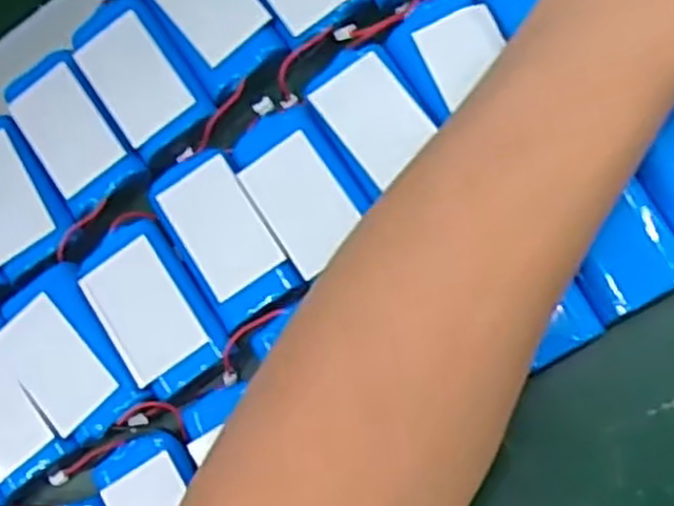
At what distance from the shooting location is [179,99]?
328 mm

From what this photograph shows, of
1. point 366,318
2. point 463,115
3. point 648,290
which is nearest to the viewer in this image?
point 366,318

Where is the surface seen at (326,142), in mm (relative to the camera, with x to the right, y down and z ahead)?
(-4, -41, 314)

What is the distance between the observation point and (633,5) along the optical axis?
249mm

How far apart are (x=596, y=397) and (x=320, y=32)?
0.562ft

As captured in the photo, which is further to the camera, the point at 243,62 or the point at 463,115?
the point at 243,62

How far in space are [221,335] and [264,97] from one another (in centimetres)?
9.7

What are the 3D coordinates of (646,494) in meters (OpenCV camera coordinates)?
(0.108, 0.085, 0.290)

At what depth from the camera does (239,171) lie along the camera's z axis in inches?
12.50

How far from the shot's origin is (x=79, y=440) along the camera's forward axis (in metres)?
0.31

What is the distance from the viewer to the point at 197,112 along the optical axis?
32.9cm

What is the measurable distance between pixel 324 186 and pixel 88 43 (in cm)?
11.8

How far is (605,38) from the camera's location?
24.7 centimetres

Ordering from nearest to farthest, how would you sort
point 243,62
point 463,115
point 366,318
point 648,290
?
point 366,318 < point 463,115 < point 648,290 < point 243,62

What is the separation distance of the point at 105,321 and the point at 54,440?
0.05 metres

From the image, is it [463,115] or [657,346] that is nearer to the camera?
[463,115]

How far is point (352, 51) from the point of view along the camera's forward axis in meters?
0.32

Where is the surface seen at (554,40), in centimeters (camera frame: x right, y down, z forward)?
(6.6, -6.4, 25.8)

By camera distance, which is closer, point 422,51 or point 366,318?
point 366,318

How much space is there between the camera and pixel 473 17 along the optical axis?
314 mm

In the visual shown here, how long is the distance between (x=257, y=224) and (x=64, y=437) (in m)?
0.11

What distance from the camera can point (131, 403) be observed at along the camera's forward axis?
0.31 meters

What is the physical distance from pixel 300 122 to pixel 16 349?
142mm
